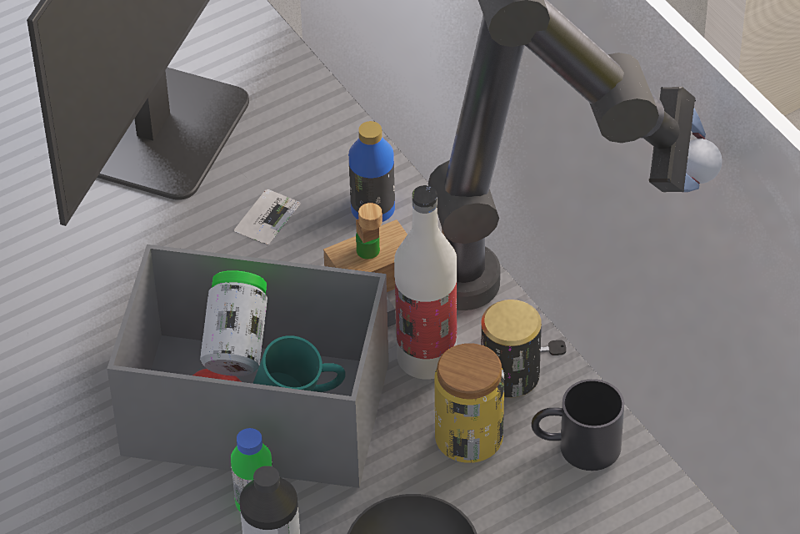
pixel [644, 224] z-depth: 379 cm.
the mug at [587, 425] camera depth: 338 cm.
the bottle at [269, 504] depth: 316 cm.
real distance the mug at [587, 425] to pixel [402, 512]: 27 cm.
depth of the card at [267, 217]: 362 cm.
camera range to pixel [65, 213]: 345 cm.
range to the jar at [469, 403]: 326 cm.
